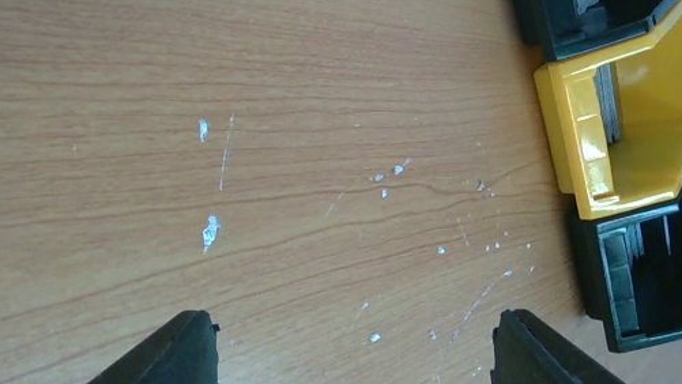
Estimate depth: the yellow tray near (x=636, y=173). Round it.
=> 42cm.
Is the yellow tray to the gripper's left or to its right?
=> Right.
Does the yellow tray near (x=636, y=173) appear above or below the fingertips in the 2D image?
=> Above.
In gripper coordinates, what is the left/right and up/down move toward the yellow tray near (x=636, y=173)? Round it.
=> Right by 23cm, then down by 12cm.
